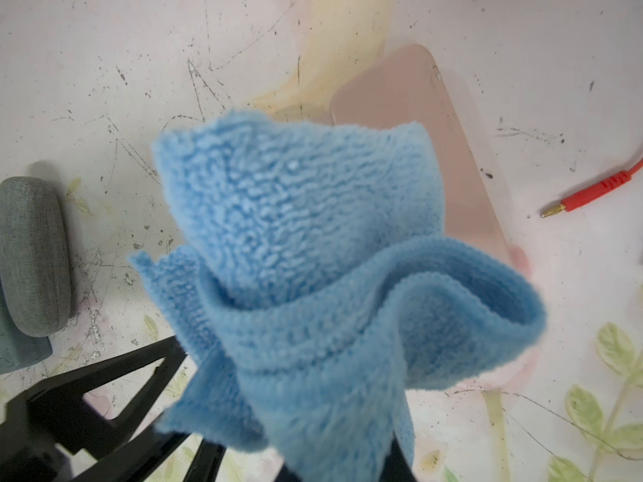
Query: What distance separates point (534, 204) from the camera?
[A] 0.08 m
[B] 0.17 m
Result: [B] 0.17 m
Query: what depth is point (95, 343) at
[A] 0.34 m
[B] 0.23 m
Result: [A] 0.34 m
Query: Which has the lower depth value, point (66, 145) or point (448, 29)?
[A] point (448, 29)
[B] point (66, 145)
Result: [A] point (448, 29)
Query: Between point (119, 307) and point (320, 213), which is further from where the shot was taken?
[A] point (320, 213)
[B] point (119, 307)
Result: [B] point (119, 307)
